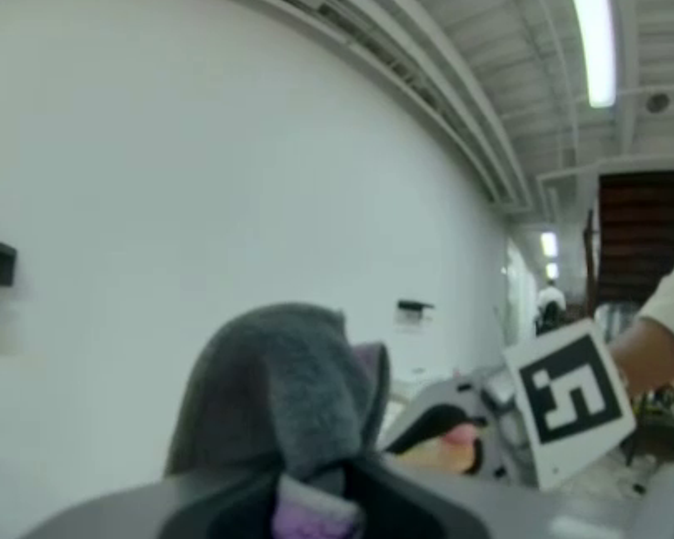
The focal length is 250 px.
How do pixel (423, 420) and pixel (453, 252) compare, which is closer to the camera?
Pixel (423, 420)
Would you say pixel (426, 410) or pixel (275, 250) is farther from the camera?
Pixel (275, 250)
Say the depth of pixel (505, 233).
3383 millimetres
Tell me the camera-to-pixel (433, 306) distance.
1472 millimetres
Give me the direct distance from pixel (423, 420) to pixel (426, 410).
10 millimetres
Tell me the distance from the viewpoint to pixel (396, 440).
190 millimetres
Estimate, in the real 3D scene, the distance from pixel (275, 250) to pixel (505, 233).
3656 millimetres
